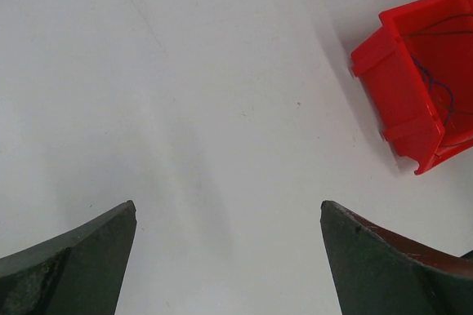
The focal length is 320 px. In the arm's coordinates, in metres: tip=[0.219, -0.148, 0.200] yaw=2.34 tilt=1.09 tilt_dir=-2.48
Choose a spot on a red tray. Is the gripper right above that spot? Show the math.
Red tray: at (425, 31)
Spot straight below the gripper: (192, 223)
Gap right in the image ≈ 0.288 m
Gap up in the image ≈ 0.239 m
Image right, in the arm's axes = (cos(yaw), sin(yaw)) = (cos(2.34), sin(2.34)) = (-0.696, 0.718)
Image up, in the arm's axes = (-sin(yaw), cos(yaw)) = (-0.718, -0.696)
Move = gap right × image right + gap up × image up = 0.288 × (-0.696, 0.718) + 0.239 × (-0.718, -0.696) = (-0.372, 0.040) m
Target = tip + move = (0.219, -0.148) + (-0.372, 0.040) = (-0.153, -0.108) m
Length of the move = √((-0.372)² + 0.040²) = 0.374 m
Lined up (within 0.02 m)? 0.374 ≥ 0.02, so no
